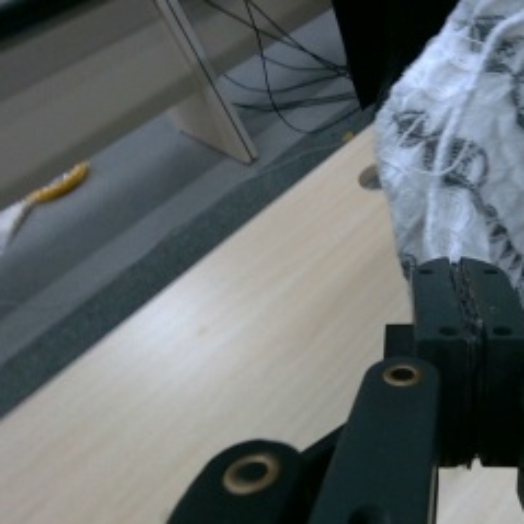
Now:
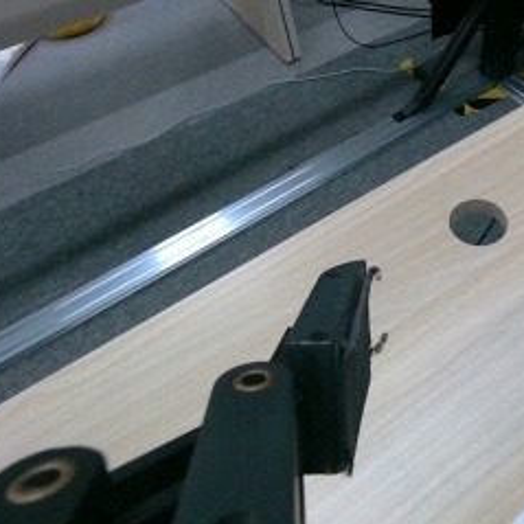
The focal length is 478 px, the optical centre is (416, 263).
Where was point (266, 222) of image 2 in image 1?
hidden
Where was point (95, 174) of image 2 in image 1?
[100, 296]
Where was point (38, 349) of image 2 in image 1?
hidden
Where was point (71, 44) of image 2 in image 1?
[62, 201]
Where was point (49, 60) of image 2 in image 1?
[45, 219]
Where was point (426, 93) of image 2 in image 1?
hidden
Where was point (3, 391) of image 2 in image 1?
hidden
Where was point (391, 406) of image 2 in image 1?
[334, 296]
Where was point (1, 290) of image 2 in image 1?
hidden
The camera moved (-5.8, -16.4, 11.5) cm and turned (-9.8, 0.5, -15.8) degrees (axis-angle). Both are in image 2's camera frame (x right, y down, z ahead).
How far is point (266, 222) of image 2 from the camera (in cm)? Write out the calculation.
Same point in image 1: hidden, so can't triangulate
Estimated depth ≈ 119.2 cm
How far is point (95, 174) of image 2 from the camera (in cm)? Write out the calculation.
Same point in image 1: (100, 296)
Lens distortion: small
Without the rotation = (100, 296) rotated by (9.8, -0.5, 15.8) degrees = (102, 125)
Disparity in y = 125 - 174 = -49 px
Pixels from centre = 125 - 263 = -138 px
Depth = (focal length · move down - pixels from centre · move ahead) / disparity = (478 · (-16.4) - (-138) · 11.5) / (-49) = (-7839.2 - (-1587)) / (-49) = -6252.2 / (-49) = 127.6 cm
